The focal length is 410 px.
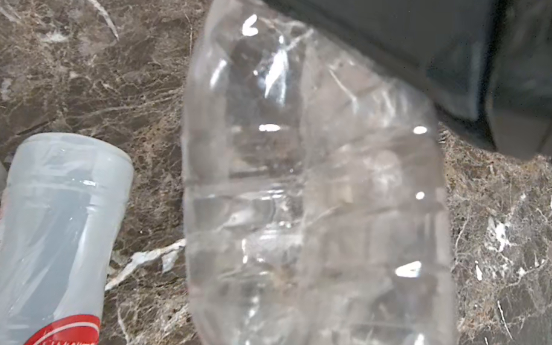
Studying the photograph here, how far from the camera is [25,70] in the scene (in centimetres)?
28.9

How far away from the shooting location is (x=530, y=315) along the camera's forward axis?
1.063ft

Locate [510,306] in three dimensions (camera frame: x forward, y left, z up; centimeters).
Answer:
(32.1, -19.7, -10.5)

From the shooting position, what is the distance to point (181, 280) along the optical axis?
10.42 inches

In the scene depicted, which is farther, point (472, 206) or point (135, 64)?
point (472, 206)

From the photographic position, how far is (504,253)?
33.9 cm

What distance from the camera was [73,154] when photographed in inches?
8.53

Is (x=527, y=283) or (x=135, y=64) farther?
(x=527, y=283)

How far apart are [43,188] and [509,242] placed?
0.351 metres

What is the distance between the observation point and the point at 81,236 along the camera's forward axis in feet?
0.694

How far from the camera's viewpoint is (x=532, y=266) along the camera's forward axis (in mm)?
343

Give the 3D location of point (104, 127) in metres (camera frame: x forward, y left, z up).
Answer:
(0.288, 0.112, 0.029)

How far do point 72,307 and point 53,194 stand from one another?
50 millimetres

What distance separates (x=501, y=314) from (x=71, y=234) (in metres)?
0.309

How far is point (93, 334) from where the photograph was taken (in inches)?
8.31
